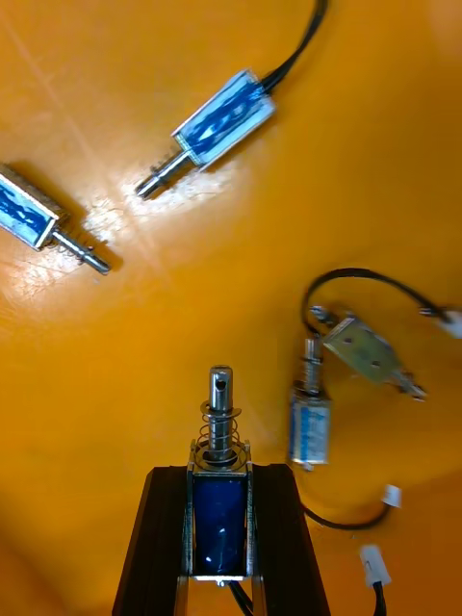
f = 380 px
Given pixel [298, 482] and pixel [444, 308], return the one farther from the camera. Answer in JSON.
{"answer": "pixel [298, 482]"}

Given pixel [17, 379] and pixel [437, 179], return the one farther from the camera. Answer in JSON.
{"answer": "pixel [17, 379]"}

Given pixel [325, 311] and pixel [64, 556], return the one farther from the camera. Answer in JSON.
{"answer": "pixel [64, 556]"}

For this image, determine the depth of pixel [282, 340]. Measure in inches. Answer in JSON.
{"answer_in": 6.0}

